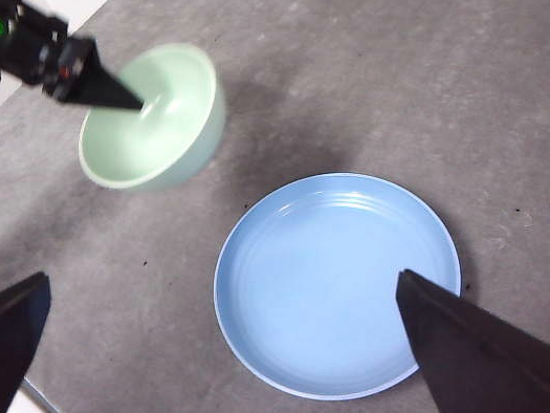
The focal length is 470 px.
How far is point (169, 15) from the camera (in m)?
0.801
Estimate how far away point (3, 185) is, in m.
0.667
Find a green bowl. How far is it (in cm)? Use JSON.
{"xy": [153, 148], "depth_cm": 45.7}
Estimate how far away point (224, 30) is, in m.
0.709
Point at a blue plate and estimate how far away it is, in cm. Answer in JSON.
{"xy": [311, 263], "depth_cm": 41.7}
